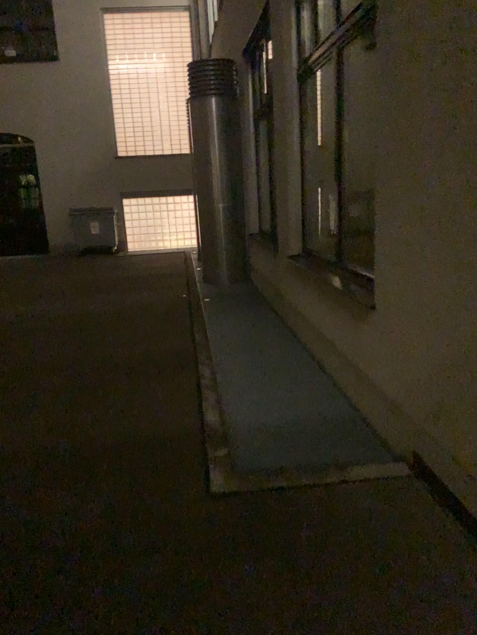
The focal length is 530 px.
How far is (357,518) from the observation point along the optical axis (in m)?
2.48

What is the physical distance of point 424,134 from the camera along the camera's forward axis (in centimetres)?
239

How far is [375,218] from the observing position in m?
3.10

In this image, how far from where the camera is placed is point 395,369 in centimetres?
295

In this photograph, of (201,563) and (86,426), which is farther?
(86,426)

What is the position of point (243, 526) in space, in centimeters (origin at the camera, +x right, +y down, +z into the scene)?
(3, 102, 249)

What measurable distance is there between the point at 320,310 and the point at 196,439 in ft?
5.44

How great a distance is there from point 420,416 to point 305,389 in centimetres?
146

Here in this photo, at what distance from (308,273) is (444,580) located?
314 cm

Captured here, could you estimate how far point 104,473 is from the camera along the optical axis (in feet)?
10.0

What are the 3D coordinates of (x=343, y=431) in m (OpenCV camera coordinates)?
(0.67, 0.77, 3.34)

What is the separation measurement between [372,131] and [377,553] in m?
3.34

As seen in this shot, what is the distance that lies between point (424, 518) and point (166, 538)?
1204mm

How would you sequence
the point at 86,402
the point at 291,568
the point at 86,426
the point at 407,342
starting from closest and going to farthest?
the point at 291,568 < the point at 407,342 < the point at 86,426 < the point at 86,402

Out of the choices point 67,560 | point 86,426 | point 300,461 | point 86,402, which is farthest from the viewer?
point 86,402

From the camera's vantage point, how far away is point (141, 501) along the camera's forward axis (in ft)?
9.02

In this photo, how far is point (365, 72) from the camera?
4527 mm

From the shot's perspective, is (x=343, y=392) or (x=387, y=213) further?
(x=343, y=392)

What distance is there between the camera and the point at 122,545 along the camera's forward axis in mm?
2428

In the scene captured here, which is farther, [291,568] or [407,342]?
[407,342]

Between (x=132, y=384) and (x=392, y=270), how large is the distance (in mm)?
2472

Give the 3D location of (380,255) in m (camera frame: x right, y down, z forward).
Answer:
(0.83, -0.32, 3.06)

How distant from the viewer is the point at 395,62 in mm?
2674
